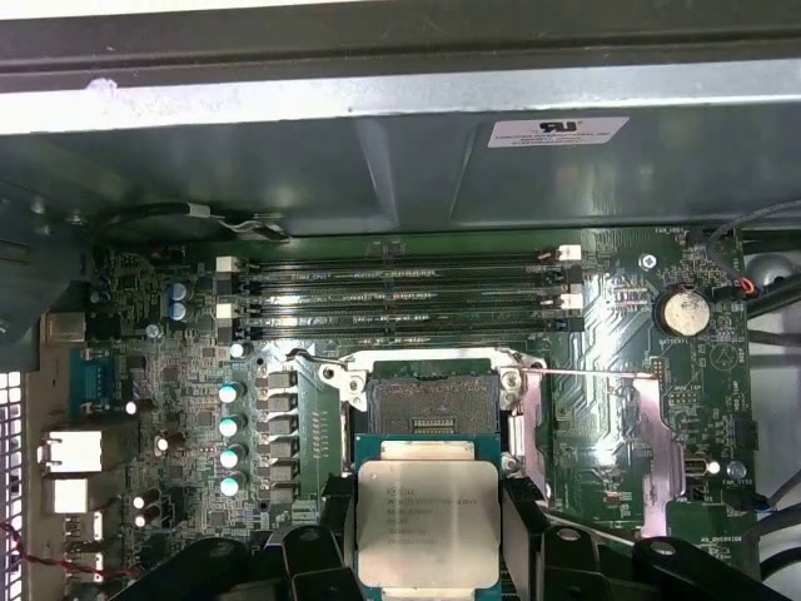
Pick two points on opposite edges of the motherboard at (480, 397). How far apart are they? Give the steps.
Real size: about 30.7 cm
Opposite edges: (70, 401), (748, 395)
Apparent size = sqrt((748 - 70)^2 + (401 - 395)^2) = 678 px
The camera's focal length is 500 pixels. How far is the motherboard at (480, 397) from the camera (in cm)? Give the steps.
Distance = focal length * real size / apparent size = 500 * 30.7 / 678 = 22.6 cm
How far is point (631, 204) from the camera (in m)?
0.19
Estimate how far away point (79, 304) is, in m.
0.22
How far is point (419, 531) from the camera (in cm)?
14.4
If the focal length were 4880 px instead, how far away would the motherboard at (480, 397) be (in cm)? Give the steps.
Distance = focal length * real size / apparent size = 4880 * 30.7 / 678 = 221.0 cm
